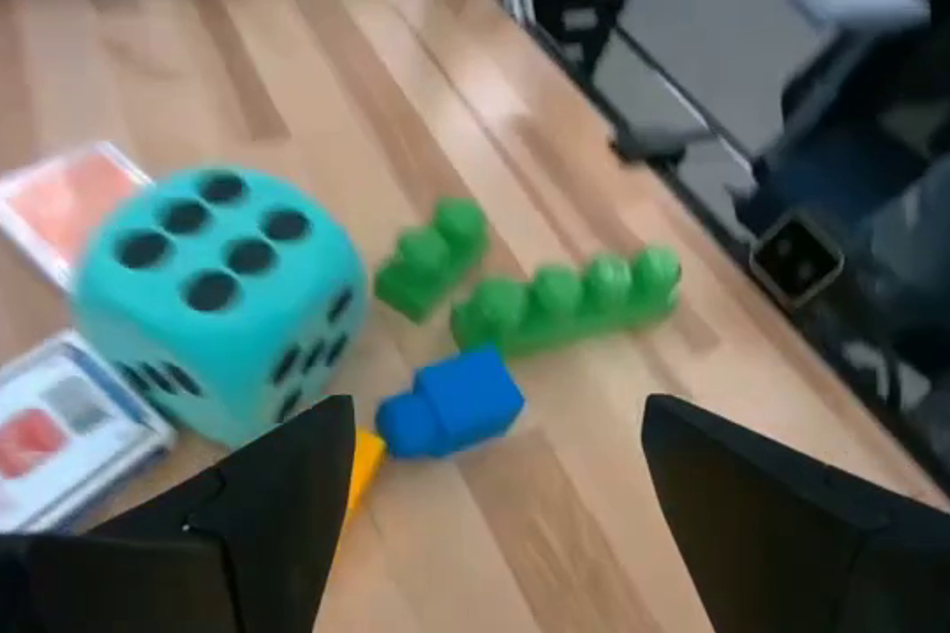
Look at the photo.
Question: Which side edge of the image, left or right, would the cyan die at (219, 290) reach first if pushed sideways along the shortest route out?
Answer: left

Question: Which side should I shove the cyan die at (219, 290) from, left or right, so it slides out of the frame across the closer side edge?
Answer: right

